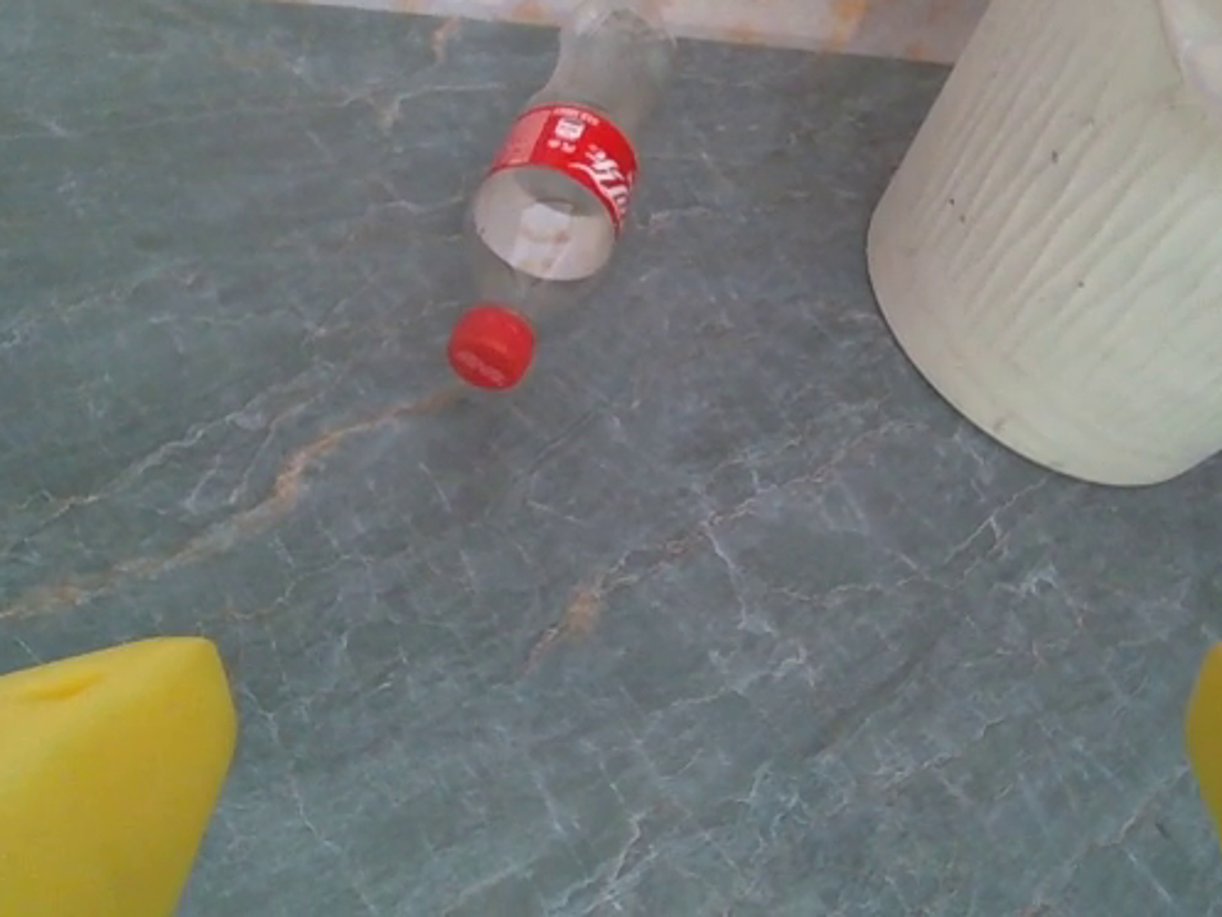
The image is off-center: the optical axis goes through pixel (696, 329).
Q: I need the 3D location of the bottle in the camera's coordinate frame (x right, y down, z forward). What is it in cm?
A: (-6.1, -4.7, 39.8)
